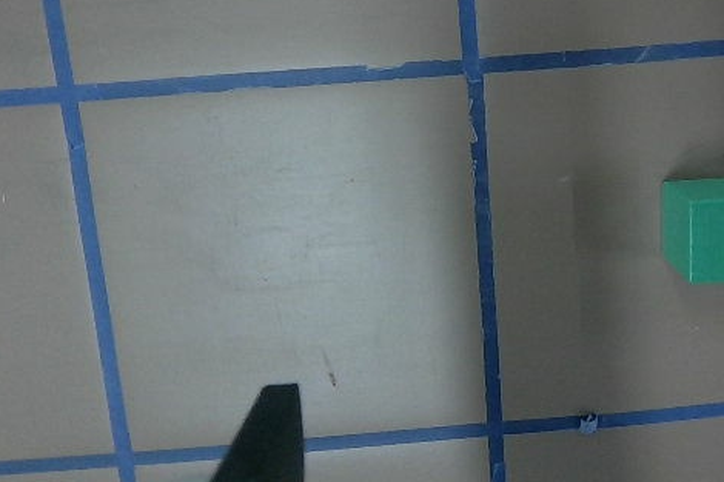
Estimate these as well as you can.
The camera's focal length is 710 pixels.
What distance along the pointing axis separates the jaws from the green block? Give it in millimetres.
240 millimeters

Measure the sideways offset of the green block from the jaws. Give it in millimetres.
right 134 millimeters

